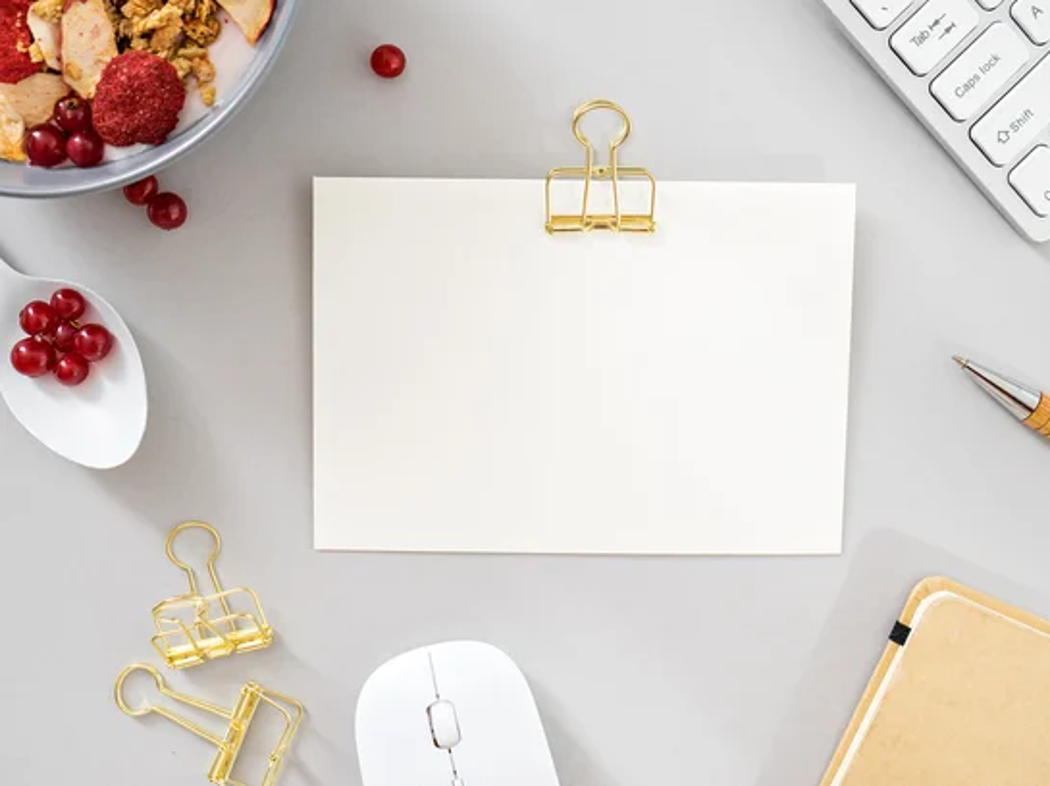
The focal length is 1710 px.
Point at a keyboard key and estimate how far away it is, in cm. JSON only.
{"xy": [1031, 106], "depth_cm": 46.5}
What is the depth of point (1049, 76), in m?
0.47
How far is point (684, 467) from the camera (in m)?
0.48
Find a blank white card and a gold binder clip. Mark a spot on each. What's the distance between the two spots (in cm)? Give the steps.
Blank white card: pixel (580, 368), depth ≈ 47.4 cm
Gold binder clip: pixel (207, 615), depth ≈ 48.2 cm
Gap across the image ≈ 12.7 cm
Depth gap = 48.2 - 47.4 = 0.8 cm
Total distance = sqrt(gap across the image^2 + depth gap^2) = sqrt(12.7^2 + 0.8^2) = 12.7 cm
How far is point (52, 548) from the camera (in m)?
0.48
